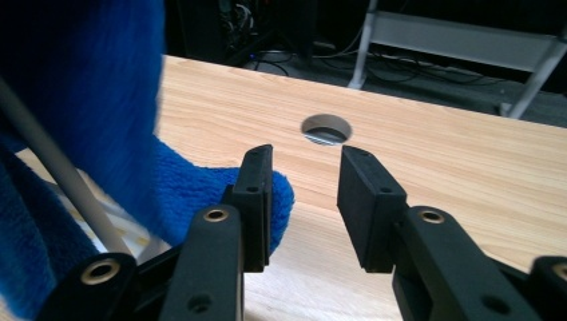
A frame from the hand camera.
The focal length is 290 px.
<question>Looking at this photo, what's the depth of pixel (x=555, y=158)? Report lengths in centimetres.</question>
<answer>25.8cm</answer>
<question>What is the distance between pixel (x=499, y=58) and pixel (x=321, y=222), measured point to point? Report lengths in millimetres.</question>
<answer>1466mm</answer>
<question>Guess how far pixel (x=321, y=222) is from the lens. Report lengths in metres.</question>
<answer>0.209m</answer>
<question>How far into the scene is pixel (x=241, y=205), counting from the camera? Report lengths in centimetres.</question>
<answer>7.5cm</answer>
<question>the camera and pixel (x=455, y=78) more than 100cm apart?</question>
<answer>yes</answer>
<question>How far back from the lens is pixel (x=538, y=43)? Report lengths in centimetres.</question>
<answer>116.4cm</answer>
